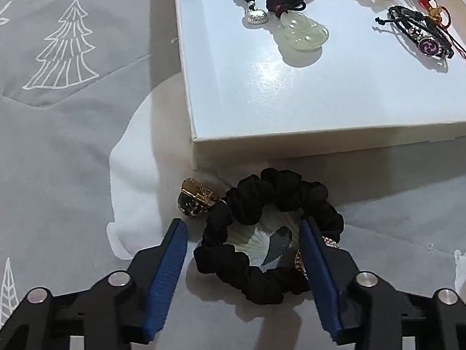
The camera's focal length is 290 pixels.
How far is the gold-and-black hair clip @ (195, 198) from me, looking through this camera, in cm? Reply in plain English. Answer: The camera sees the gold-and-black hair clip @ (195, 198) at a depth of 12.0 cm.
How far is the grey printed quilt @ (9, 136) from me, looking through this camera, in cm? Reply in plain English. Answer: The camera sees the grey printed quilt @ (9, 136) at a depth of 12.4 cm.
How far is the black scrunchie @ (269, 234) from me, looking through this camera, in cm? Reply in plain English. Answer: The camera sees the black scrunchie @ (269, 234) at a depth of 13.1 cm.
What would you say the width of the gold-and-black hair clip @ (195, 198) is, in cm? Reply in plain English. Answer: The breadth of the gold-and-black hair clip @ (195, 198) is about 1.5 cm.
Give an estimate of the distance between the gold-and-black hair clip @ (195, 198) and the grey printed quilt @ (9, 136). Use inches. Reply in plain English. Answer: As the crow flies, the gold-and-black hair clip @ (195, 198) to the grey printed quilt @ (9, 136) is 4.6 in.
